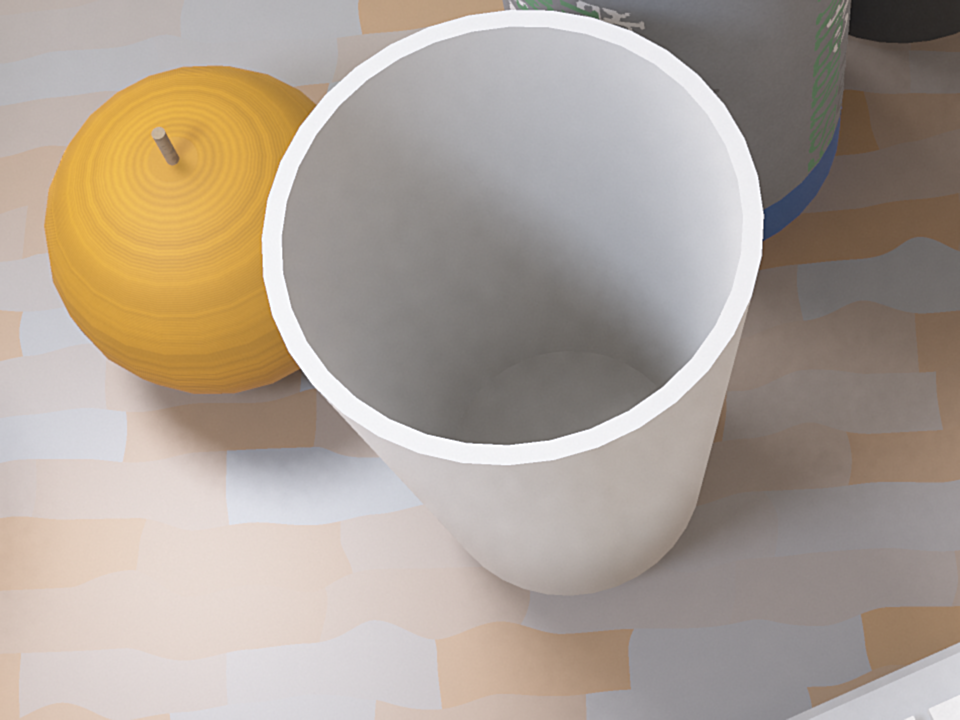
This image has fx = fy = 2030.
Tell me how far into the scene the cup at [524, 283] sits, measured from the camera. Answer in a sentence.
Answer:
Looking through the camera, the cup at [524, 283] is about 38.9 centimeters away.
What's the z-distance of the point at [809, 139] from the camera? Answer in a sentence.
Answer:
The point at [809, 139] is at a depth of 39.5 centimeters.
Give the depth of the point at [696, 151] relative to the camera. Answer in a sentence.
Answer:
From where the picture was taken, the point at [696, 151] is about 32.2 centimeters away.
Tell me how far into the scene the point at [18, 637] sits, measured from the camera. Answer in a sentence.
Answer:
The distance from the camera to the point at [18, 637] is 40.9 centimeters.
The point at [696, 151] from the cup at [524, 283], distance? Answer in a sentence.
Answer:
The estimated distance from the cup at [524, 283] to the point at [696, 151] is 7.4 centimeters.
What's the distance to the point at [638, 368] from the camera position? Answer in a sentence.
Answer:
The picture puts the point at [638, 368] at a depth of 40.9 centimeters.
